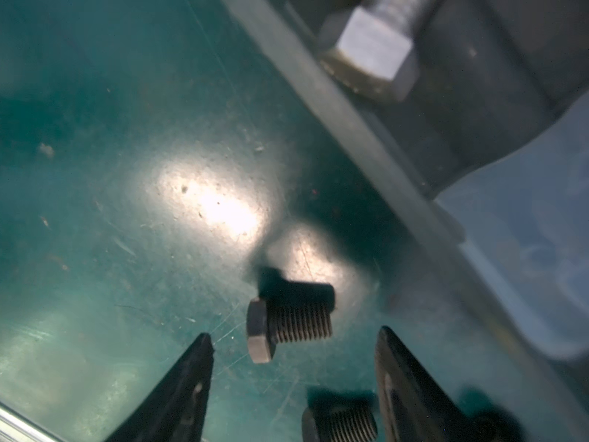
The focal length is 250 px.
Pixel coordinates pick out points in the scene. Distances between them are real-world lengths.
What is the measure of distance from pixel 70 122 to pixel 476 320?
17.7 centimetres

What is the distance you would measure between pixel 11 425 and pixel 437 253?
1.224ft

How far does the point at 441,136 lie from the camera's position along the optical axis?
2.97 inches

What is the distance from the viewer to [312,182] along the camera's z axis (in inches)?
3.50

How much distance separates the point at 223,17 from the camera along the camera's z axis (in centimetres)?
7.5

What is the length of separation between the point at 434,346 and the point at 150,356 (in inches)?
5.86

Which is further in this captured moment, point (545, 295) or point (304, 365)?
point (304, 365)

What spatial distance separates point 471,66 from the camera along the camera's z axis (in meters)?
0.068

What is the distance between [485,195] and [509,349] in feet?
0.197

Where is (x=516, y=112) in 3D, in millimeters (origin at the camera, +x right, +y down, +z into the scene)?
(61, -28, 70)

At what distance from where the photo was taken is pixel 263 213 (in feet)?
0.318

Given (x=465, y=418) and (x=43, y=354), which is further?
(x=43, y=354)

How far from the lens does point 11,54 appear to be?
91 mm

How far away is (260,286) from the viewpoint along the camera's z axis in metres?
0.110

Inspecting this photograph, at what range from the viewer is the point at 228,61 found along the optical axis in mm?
79

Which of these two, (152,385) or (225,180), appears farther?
(152,385)

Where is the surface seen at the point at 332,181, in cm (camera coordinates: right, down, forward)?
(1.3, -1.3, 8.8)

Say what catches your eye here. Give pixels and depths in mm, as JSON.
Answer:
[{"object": "silver hex bolt", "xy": [371, 58], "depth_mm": 54}, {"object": "short black screw", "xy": [288, 325], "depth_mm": 102}]
